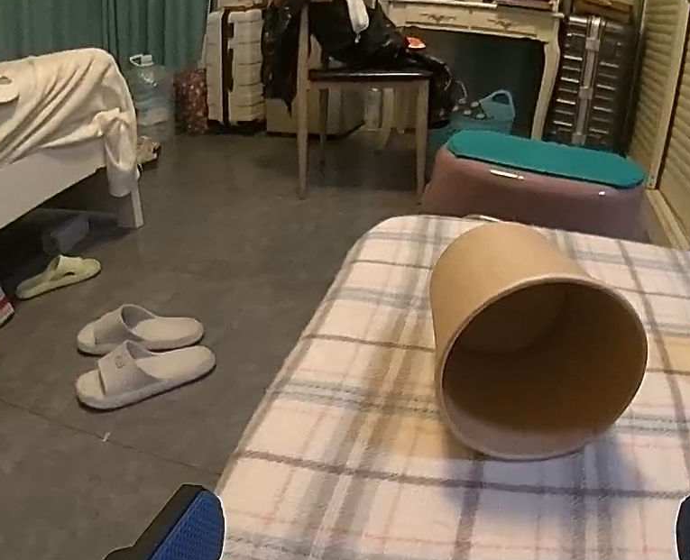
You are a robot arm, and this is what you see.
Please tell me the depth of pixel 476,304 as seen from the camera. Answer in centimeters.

19.4 centimeters

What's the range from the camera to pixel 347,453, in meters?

0.229 meters

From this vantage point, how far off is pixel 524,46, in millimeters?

2236 millimeters

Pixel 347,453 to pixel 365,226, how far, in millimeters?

1540 millimeters

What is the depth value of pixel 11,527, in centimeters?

74.3 centimeters

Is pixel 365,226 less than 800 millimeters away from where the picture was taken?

no

